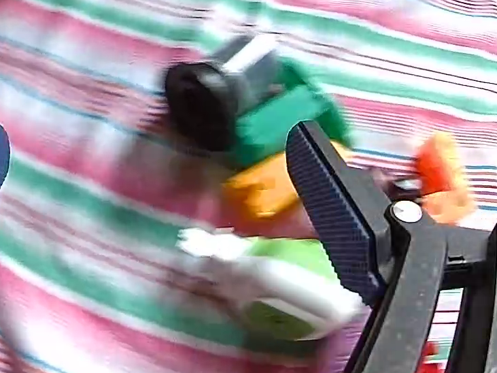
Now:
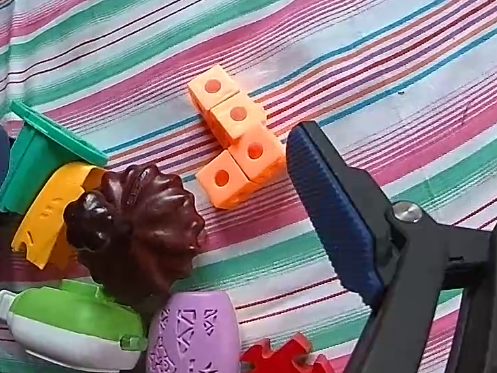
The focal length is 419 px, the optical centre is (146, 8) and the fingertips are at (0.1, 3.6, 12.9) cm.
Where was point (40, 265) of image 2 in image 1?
[261, 212]
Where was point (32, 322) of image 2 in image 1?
[299, 271]
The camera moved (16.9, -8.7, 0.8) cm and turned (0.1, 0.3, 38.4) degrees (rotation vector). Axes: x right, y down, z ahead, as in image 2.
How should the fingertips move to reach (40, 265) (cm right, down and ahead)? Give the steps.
Match in image 1: (261, 212)
Lens distortion: too large to triangulate
Estimated depth ≈ 18.5 cm
Right of the camera ≈ -5.6 cm
Down from the camera ≈ 13.5 cm
From the fingertips = (right, down, depth) − fingertips = (-5.6, 13.5, 18.5) − (0.1, 3.6, 12.9) = (-5.7, 9.9, 5.6) cm
Is that point where the fingertips would close? no
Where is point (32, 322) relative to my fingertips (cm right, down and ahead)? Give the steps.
Match in image 1: (299, 271)
Lens distortion: too large to triangulate
Estimated depth ≈ 13.8 cm
Right of the camera ≈ -4.9 cm
Down from the camera ≈ 13.6 cm
From the fingertips = (right, down, depth) − fingertips = (-4.9, 13.6, 13.8) − (0.1, 3.6, 12.9) = (-5.0, 10.0, 0.9) cm
Is that point where the fingertips would close? no
